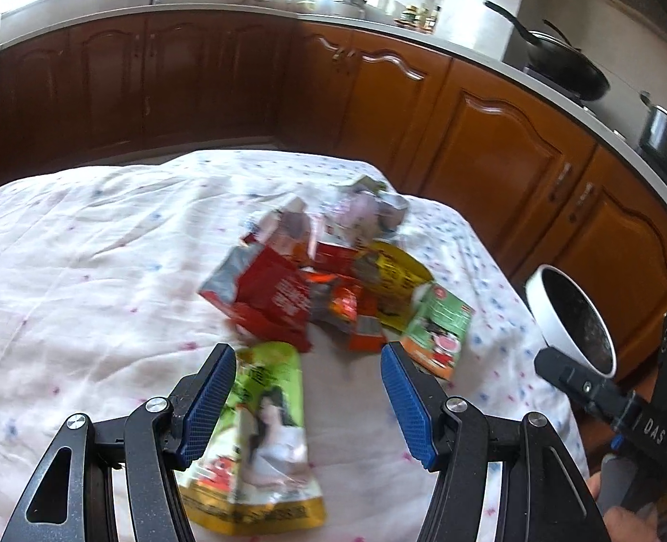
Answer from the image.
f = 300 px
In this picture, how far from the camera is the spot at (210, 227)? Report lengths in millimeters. It's about 267 mm away.
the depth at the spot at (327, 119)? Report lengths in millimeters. The depth is 1124 mm.
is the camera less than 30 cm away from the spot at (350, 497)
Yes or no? yes
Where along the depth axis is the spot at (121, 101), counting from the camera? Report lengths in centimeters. Estimated at 87.9 cm.
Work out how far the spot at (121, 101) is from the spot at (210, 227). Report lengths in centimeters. Around 121.8 cm.
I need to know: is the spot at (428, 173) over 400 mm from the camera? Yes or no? yes
